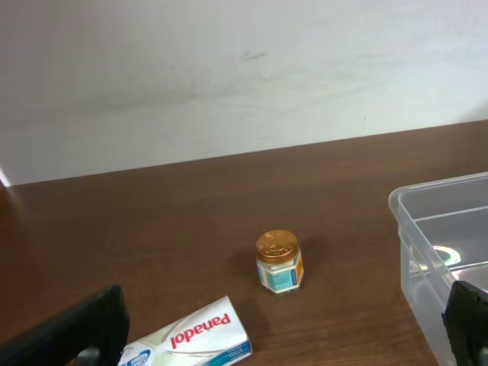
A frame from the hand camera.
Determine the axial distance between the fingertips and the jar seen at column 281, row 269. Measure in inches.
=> That'd be 6.7 in.
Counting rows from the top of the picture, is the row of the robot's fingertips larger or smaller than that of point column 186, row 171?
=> The row number is larger for the robot's fingertips.
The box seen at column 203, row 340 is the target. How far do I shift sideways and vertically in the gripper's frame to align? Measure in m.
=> It's 0.066 m left and 0.152 m down in the gripper's frame.
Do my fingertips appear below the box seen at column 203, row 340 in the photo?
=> No.
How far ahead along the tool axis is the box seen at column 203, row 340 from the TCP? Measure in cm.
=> 10.7 cm along the approach axis.
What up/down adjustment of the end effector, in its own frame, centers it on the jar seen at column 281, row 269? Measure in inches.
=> It's 5.3 in down.
